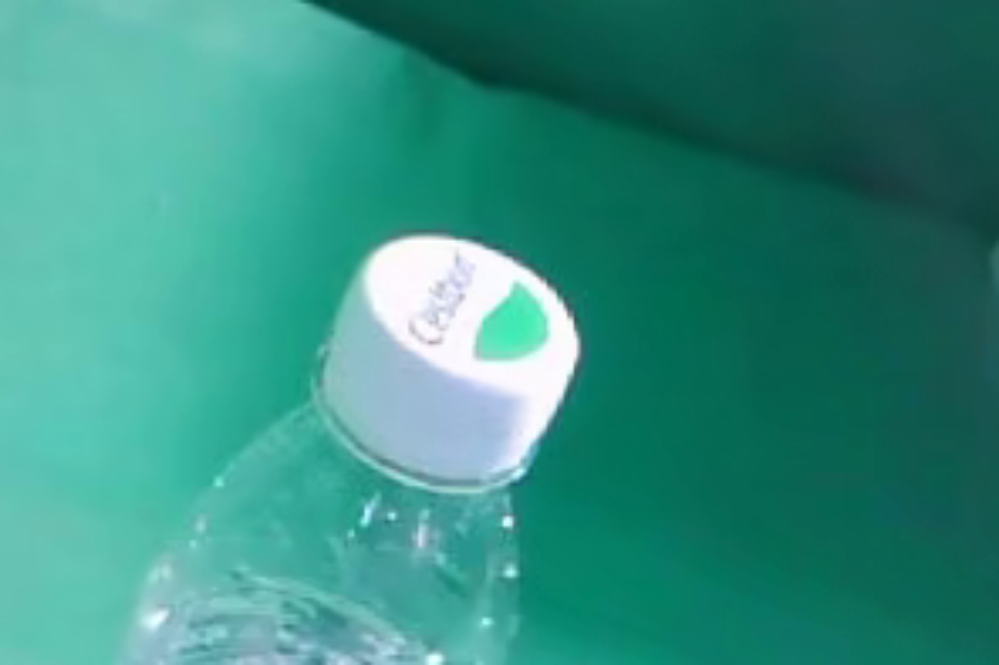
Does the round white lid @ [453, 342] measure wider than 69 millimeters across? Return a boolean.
False
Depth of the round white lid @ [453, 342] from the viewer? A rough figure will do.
Around 22 centimeters.
